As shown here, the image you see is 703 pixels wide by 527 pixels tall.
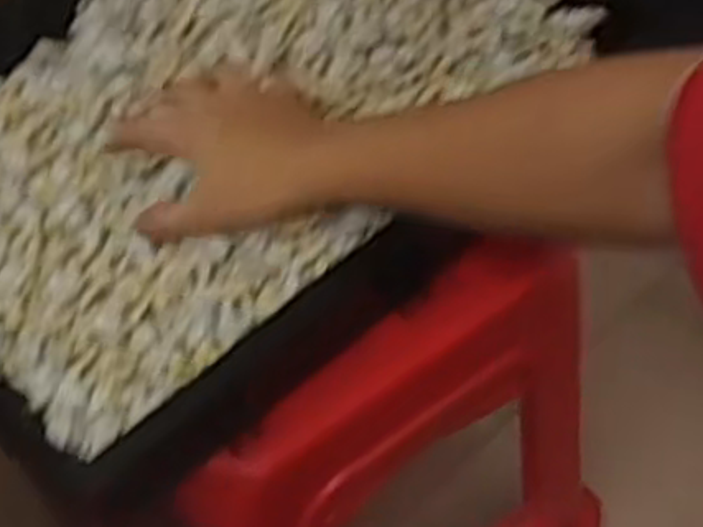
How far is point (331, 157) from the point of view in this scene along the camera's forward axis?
56.0 cm

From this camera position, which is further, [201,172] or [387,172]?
[201,172]

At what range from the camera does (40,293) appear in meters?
0.630

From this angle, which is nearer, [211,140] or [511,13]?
[211,140]

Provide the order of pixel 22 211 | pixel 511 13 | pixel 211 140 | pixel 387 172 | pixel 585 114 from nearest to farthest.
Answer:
pixel 585 114, pixel 387 172, pixel 211 140, pixel 22 211, pixel 511 13

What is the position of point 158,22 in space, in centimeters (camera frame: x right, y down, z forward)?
(-12.3, -15.4, 74.5)

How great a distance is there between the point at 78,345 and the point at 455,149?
0.235 meters

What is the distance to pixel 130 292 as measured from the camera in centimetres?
62.8

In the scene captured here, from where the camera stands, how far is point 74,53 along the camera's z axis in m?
0.725

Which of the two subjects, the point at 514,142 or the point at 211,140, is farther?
the point at 211,140

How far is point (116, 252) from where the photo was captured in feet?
2.138

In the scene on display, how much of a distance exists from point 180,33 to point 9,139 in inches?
5.01

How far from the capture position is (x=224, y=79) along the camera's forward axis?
683 millimetres

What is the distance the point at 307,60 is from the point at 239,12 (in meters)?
0.059

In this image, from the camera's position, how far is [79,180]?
0.678m

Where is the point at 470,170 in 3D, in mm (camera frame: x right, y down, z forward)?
(52, -41, 511)

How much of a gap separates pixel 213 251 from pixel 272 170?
0.092 meters

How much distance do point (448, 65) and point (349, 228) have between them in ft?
0.531

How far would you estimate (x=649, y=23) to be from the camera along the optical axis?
1579mm

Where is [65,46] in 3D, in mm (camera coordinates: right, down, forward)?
(-180, -136, 733)

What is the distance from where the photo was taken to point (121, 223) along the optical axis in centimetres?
66.6

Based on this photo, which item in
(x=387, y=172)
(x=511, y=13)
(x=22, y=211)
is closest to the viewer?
(x=387, y=172)

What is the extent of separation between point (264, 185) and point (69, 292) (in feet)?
0.421
